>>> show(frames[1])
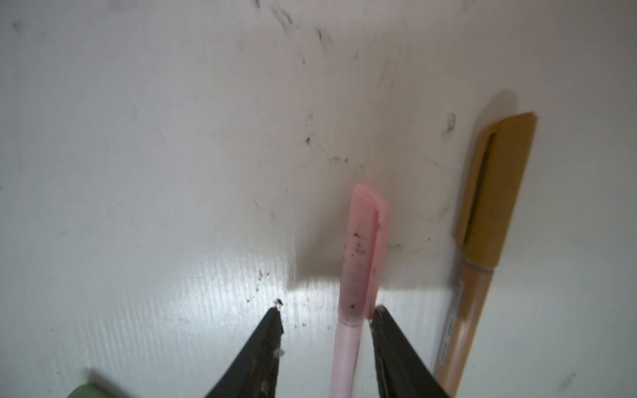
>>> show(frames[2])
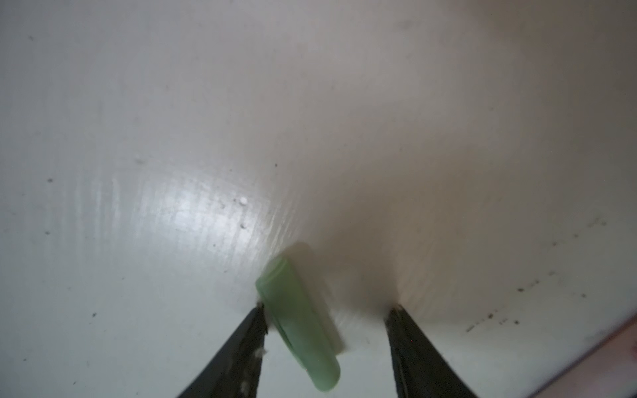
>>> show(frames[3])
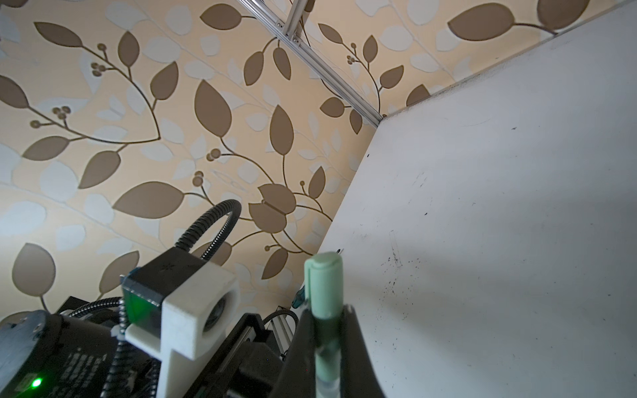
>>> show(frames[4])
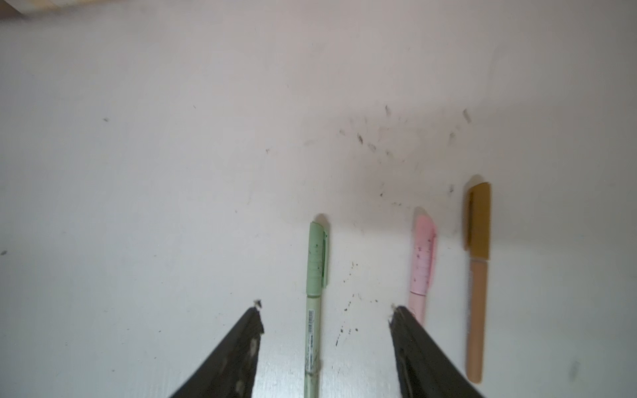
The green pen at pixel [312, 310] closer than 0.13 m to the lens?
No

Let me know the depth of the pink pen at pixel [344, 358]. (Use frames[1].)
0.113 m

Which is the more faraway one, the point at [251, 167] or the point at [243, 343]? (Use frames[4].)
The point at [251, 167]

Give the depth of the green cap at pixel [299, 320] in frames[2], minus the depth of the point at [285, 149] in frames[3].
-0.668 m

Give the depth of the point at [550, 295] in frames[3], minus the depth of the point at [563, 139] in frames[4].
0.045 m

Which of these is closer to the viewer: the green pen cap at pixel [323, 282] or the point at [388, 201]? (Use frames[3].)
The green pen cap at pixel [323, 282]

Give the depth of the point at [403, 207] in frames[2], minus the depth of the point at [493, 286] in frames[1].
-0.026 m

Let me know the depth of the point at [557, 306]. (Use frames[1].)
0.109 m

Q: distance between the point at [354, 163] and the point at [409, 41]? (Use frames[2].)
0.037 m

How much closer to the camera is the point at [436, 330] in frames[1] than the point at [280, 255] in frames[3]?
0.634 m

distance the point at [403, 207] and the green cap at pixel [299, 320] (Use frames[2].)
0.057 m

